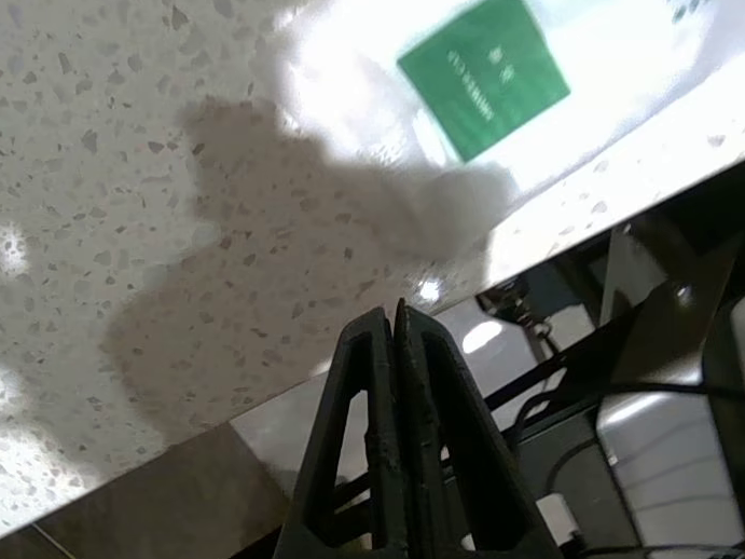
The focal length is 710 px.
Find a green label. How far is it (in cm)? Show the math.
Location: (480, 69)
Endpoints: (453, 19), (523, 124)
Size in pixels = sqrt((523 - 453)**2 + (124 - 19)**2) = 126 px
Actual size ~ 2.8 cm
Depth = focal length * actual size / size in pixels = 710 * 2.8 / 126 = 15.8 cm
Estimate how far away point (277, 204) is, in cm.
17.1
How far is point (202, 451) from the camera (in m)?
1.092
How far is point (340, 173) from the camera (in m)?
0.168
